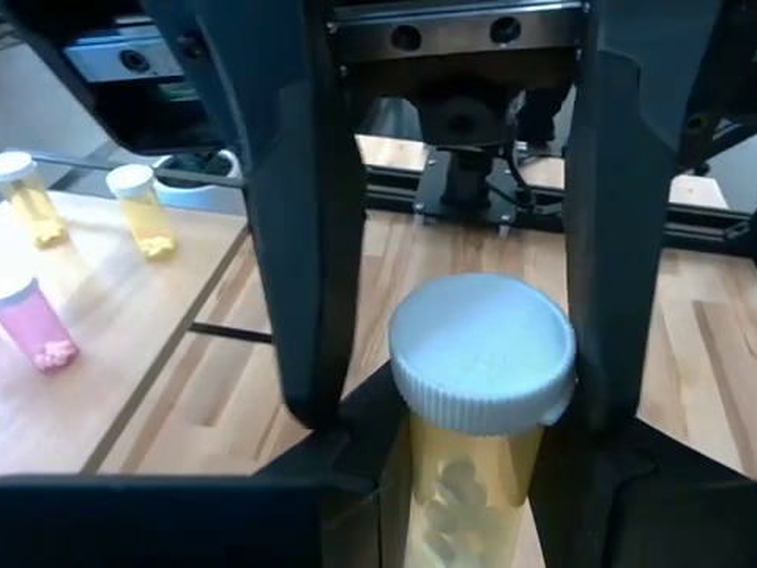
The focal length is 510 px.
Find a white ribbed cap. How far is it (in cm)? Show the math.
Pixel: (130, 179)
Edges: (106, 180), (152, 180)
Size in pixels = 152 - 106 = 46 px
Real size: about 2.9 cm
Depth = focal length * real size / size in pixels = 510 * 2.9 / 46 = 32.2 cm
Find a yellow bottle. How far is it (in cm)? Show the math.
Pixel: (7, 168)
Edges: (12, 209), (45, 185)
Size in pixels = sqrt((45 - 12)^2 + (209 - 185)^2) = 41 px
Real size: about 2.7 cm
Depth = focal length * real size / size in pixels = 510 * 2.7 / 41 = 33.6 cm
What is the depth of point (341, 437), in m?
0.068
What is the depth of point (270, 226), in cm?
7.8
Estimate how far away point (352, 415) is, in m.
0.074
